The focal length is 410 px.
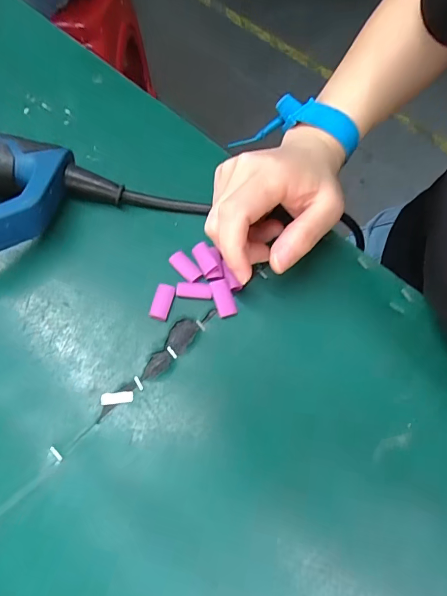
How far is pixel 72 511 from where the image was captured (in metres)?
0.226

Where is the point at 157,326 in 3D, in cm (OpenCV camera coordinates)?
(-4.5, 1.9, 27.5)

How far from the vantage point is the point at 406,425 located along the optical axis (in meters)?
0.256

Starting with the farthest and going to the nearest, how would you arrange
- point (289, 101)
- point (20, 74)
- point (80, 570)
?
point (20, 74)
point (289, 101)
point (80, 570)

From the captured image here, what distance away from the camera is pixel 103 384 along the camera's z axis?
25.5 cm

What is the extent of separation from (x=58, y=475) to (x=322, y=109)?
301mm

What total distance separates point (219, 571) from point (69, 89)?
38.8 centimetres

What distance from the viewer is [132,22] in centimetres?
102.2

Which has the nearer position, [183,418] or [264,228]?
[183,418]

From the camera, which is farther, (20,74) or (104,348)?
(20,74)

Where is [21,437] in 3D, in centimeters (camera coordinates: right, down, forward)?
(-11.9, 8.2, 23.9)

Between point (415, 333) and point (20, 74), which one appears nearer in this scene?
point (415, 333)

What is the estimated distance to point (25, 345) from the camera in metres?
0.266

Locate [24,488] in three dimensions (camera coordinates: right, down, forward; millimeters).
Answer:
(-112, 107, 228)

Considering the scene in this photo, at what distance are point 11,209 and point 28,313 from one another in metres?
0.069

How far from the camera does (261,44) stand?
56.84 inches

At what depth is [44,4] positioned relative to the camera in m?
0.787

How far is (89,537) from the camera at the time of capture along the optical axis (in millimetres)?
222

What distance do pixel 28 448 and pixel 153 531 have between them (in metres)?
0.087

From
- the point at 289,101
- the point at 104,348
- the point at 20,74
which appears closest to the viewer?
the point at 104,348

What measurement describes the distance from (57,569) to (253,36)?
5.366 feet

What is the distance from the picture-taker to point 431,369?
0.269 metres

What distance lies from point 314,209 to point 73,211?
18.2 cm
